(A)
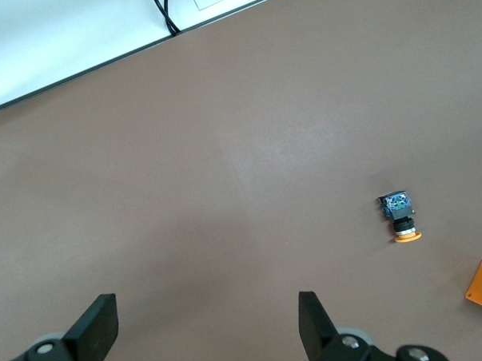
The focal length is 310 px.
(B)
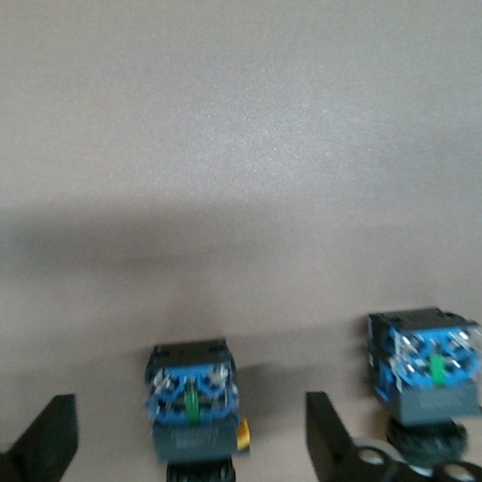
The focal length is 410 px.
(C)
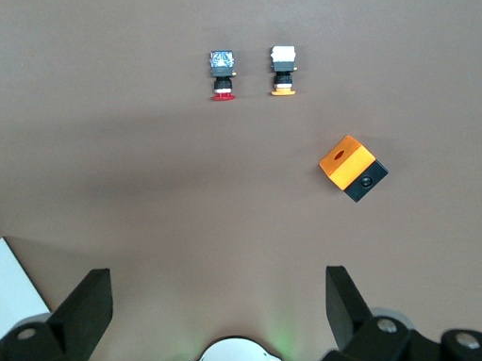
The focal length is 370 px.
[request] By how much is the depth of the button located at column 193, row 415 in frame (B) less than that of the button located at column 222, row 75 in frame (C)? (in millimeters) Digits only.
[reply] 417
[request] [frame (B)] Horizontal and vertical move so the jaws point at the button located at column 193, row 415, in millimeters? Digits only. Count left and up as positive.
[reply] (-1, -2)
